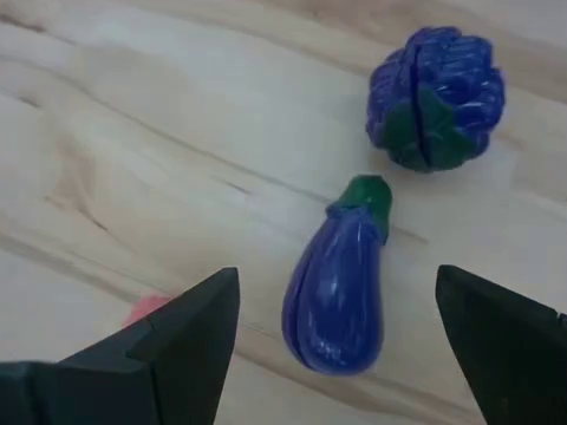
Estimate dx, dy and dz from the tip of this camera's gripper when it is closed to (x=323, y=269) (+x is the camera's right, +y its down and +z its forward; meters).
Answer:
(-0.003, 0.000, 0.020)

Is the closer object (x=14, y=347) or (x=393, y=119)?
(x=393, y=119)

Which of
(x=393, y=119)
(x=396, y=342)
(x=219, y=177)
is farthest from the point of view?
(x=219, y=177)

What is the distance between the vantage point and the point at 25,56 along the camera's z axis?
0.632 ft

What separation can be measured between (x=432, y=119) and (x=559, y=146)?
0.255ft

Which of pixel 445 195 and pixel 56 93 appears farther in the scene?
pixel 56 93

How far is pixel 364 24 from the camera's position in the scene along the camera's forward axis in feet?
0.581

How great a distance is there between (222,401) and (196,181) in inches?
3.60

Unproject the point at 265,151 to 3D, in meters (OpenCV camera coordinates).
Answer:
(-0.008, -0.027, 0.170)

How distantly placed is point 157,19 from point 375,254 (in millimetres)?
154

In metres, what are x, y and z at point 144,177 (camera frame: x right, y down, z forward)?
(-0.061, -0.015, 0.174)

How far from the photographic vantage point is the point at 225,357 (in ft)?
0.301

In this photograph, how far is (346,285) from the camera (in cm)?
12.5

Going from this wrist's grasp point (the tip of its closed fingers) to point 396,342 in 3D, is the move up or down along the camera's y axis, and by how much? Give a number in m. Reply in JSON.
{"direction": "down", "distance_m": 0.032}

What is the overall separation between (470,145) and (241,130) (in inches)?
3.75

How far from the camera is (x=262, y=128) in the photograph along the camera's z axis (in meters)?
0.172

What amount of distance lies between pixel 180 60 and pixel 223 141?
0.046m

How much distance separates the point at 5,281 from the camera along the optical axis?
171mm

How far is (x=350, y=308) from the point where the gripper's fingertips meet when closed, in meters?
0.020

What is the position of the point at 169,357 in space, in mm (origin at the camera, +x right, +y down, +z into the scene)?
(-19, 24, 64)

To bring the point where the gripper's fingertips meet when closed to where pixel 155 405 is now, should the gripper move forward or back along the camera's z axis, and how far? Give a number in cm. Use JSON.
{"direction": "back", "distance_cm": 4.8}

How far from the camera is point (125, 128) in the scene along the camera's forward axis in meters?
0.179

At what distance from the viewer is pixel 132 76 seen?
18.4 centimetres

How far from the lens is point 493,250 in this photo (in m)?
0.151

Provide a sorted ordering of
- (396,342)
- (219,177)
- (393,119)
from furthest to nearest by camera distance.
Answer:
(219,177) > (396,342) > (393,119)

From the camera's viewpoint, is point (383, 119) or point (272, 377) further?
point (272, 377)

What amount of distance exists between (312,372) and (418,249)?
0.065m
